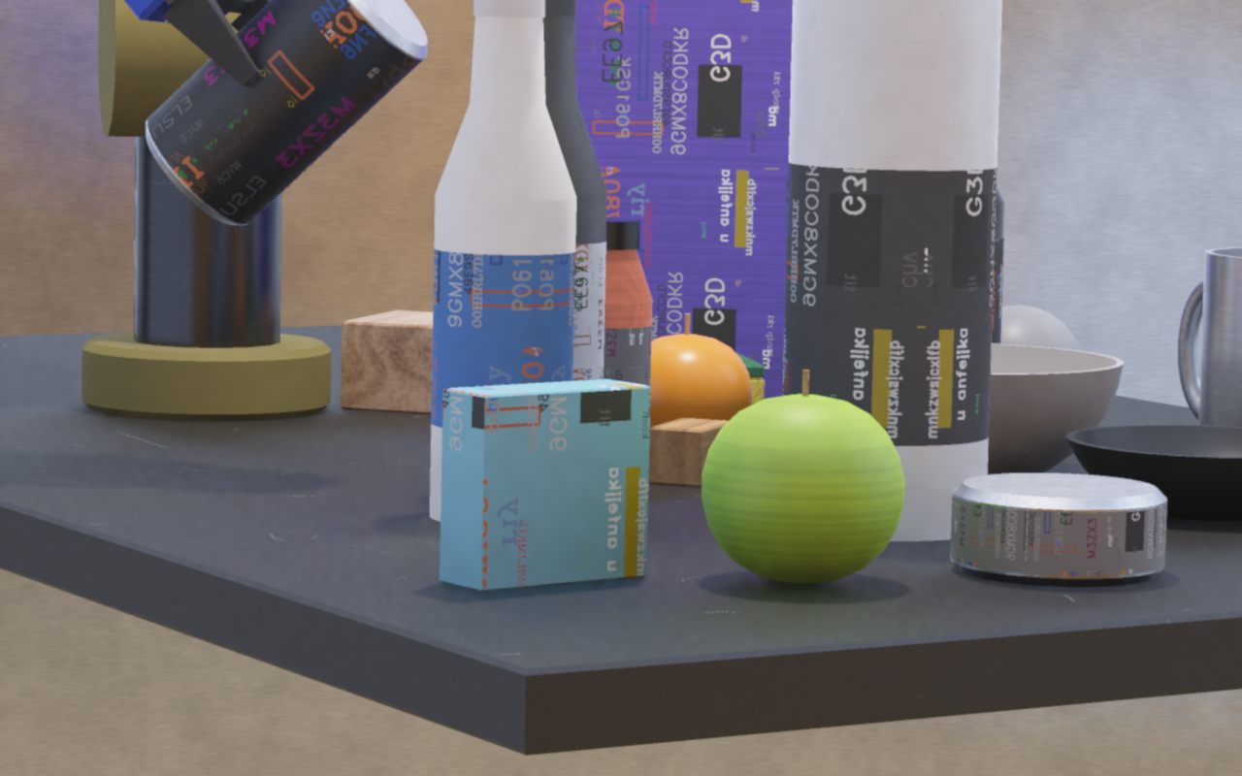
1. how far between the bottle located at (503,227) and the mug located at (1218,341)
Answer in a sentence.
Between the bottle located at (503,227) and the mug located at (1218,341), the distance is 38 cm.
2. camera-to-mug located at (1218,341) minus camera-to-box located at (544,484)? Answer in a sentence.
Behind the box located at (544,484), at a greater camera distance, sits the mug located at (1218,341), by 34 cm.
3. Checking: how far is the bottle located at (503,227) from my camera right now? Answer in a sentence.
The distance from the camera to the bottle located at (503,227) comes out to 175 cm.
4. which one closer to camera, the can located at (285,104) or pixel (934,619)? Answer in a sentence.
Of the can located at (285,104) and pixel (934,619), the lower depth value goes to pixel (934,619).
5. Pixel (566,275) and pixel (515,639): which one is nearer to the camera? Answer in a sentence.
Of the two, pixel (566,275) and pixel (515,639), the one nearest the camera is pixel (515,639).
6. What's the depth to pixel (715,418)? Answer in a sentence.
From the lens, pixel (715,418) is about 199 cm away.
